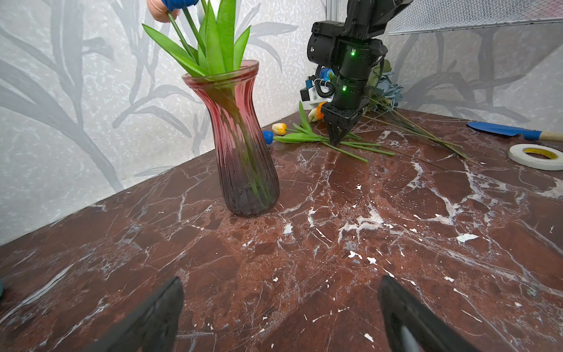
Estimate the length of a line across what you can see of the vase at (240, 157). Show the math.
Physical size ≈ 20.6 cm
Opposite edges: (221, 74), (254, 215)
Size in the image = √((254 - 221)² + (215 - 74)²) = 145 px
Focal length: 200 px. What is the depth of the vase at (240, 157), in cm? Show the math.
Depth = focal length × physical size / size in the image = 200 × 20.6 / 145 = 28.4 cm
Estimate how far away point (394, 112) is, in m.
0.58
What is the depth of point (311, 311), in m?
0.22
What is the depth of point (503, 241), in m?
0.26
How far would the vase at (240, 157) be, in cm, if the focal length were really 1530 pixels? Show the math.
Depth = focal length × physical size / size in the image = 1530 × 20.6 / 145 = 217.4 cm
